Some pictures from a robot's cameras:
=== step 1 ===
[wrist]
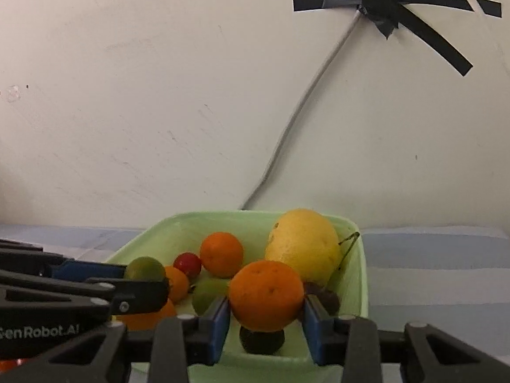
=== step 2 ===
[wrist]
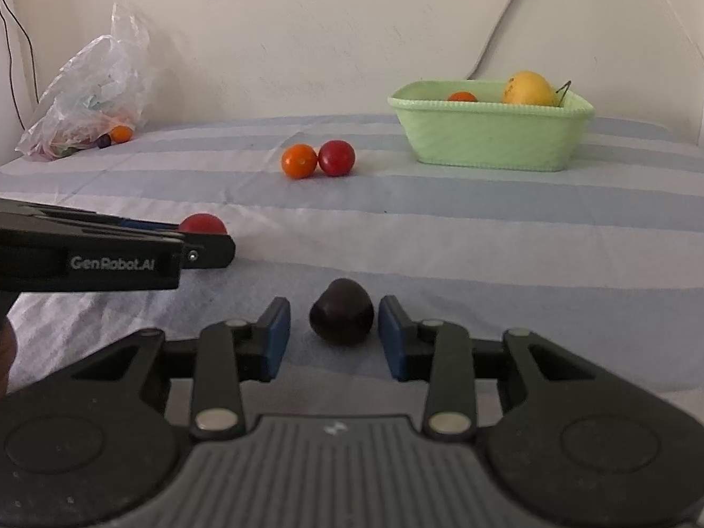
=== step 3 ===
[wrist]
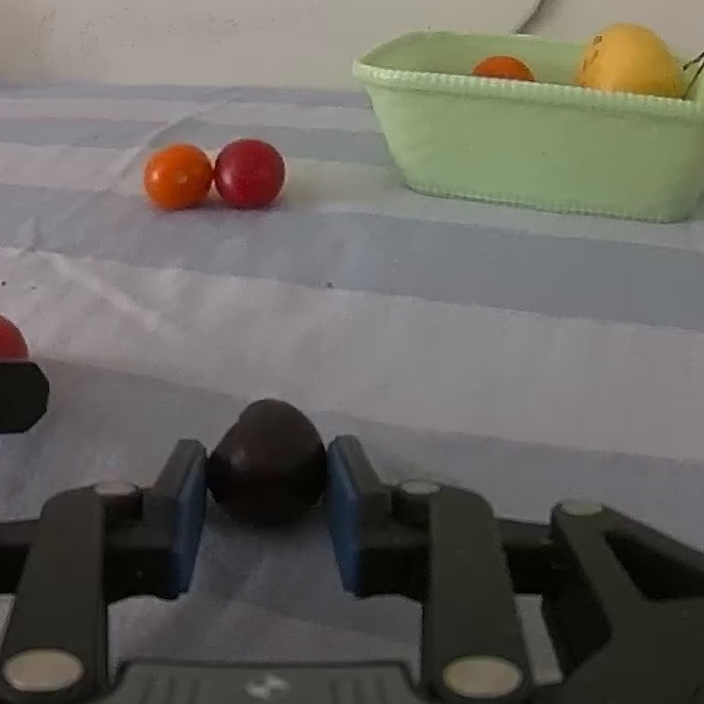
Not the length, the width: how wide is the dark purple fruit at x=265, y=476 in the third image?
2.3 centimeters

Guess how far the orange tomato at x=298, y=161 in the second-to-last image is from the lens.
30.2 centimeters

